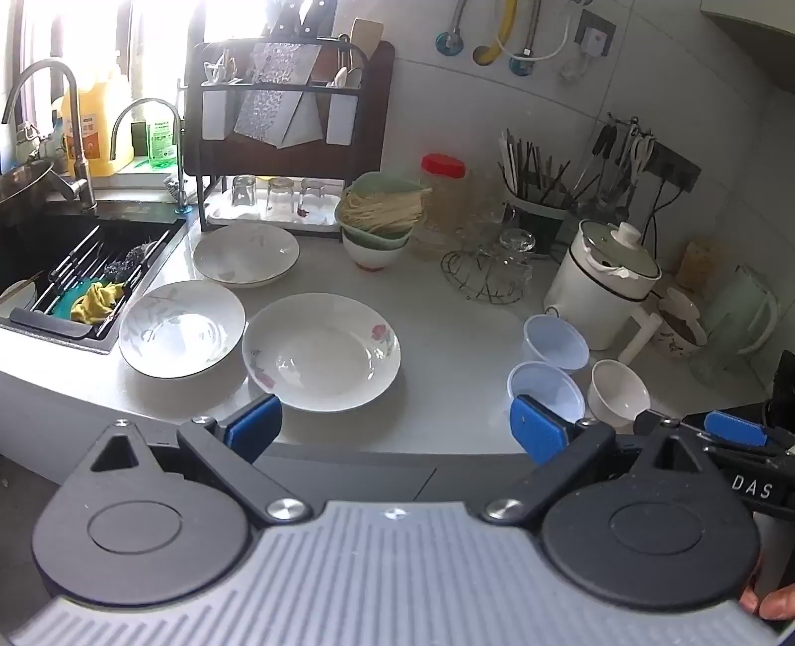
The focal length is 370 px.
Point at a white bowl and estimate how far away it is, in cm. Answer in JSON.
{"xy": [368, 259], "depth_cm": 61.6}
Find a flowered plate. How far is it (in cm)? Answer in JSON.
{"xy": [324, 353], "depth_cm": 48.9}
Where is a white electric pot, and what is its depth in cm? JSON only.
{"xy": [602, 281], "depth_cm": 52.8}
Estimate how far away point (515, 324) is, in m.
0.625
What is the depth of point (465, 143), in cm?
73.6
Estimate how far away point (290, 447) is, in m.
0.386
